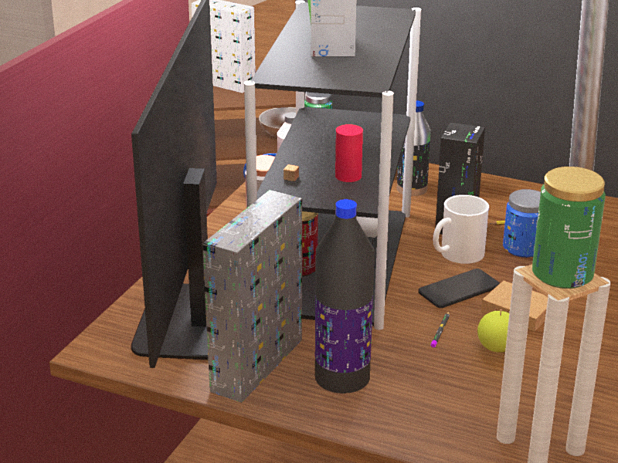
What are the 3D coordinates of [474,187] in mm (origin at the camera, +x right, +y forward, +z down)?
(315, 2196, -83)

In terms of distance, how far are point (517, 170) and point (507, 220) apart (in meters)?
0.36

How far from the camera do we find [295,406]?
1775 mm

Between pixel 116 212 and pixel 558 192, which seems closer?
pixel 558 192

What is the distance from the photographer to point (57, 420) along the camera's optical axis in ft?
8.01

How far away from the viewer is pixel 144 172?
1.53m

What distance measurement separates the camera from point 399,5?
2438 mm

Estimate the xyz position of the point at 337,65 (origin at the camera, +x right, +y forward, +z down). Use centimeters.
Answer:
(4.7, 185.8, -26.7)

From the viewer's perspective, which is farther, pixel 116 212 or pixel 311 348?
pixel 116 212

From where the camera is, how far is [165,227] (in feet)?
5.56

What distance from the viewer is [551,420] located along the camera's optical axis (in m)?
1.60

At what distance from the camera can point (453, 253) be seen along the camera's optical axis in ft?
7.05

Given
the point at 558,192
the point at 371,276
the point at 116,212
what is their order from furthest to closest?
1. the point at 116,212
2. the point at 371,276
3. the point at 558,192

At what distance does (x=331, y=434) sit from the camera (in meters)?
1.72

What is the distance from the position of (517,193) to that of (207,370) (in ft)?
2.30

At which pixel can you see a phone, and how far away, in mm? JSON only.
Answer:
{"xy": [458, 288], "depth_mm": 2061}

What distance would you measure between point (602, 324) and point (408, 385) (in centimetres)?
37.0

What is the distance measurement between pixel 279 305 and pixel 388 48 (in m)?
0.47

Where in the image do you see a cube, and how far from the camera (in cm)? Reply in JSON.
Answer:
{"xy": [291, 173], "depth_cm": 195.5}
